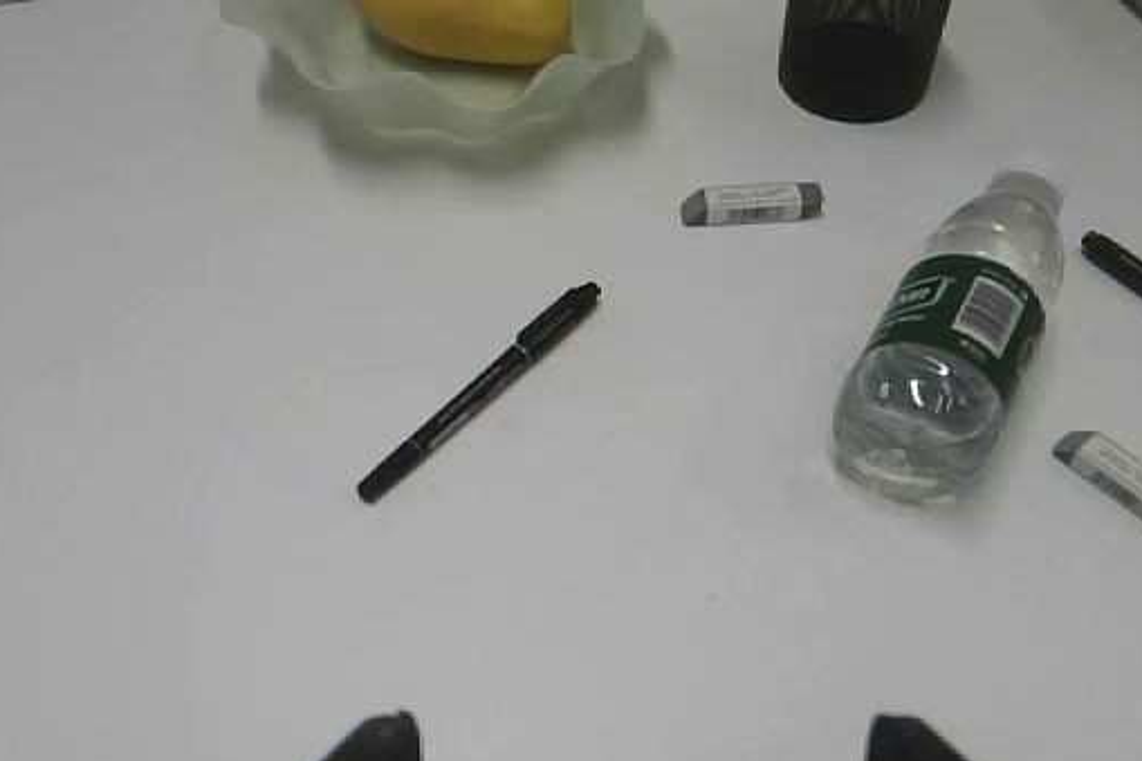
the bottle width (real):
5 cm
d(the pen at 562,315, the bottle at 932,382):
16 cm
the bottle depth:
39 cm
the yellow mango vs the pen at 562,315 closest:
The pen
